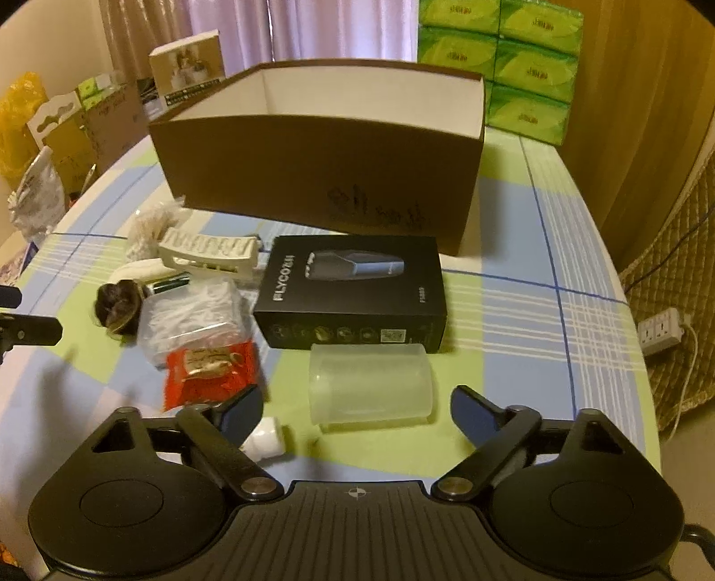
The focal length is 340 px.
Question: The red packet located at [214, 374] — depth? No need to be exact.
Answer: Approximately 20 cm.

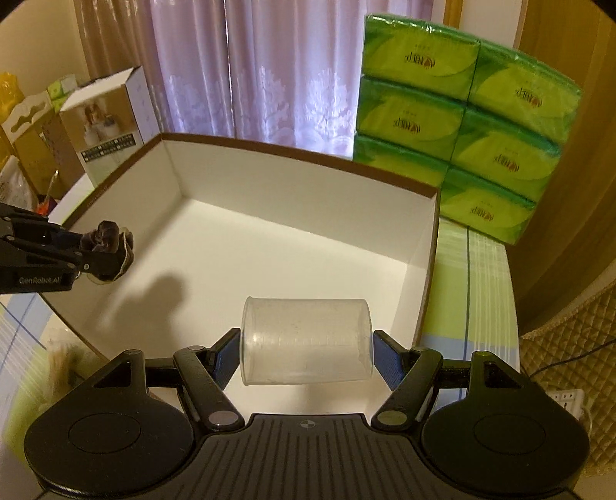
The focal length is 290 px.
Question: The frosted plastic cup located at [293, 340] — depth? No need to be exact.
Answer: Approximately 13 cm.

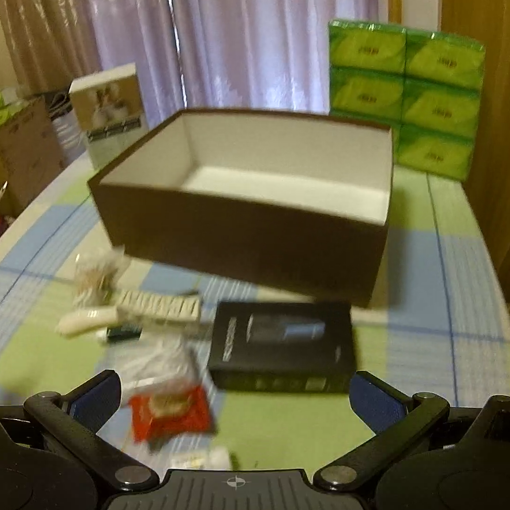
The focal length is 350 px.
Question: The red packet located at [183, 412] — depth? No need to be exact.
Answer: Approximately 28 cm.

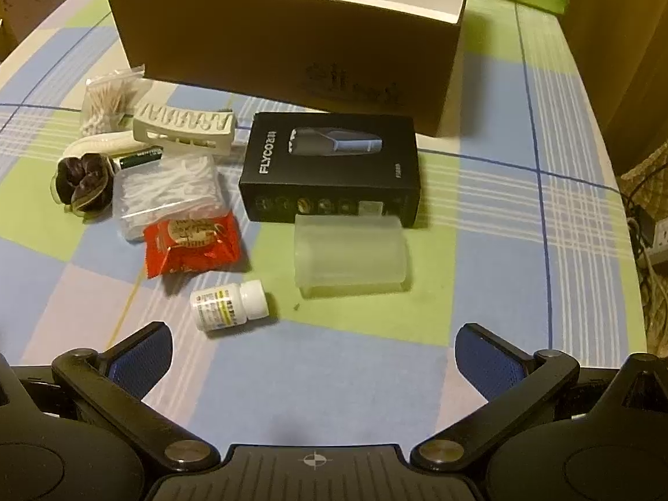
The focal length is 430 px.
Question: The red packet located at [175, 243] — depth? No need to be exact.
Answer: Approximately 28 cm.

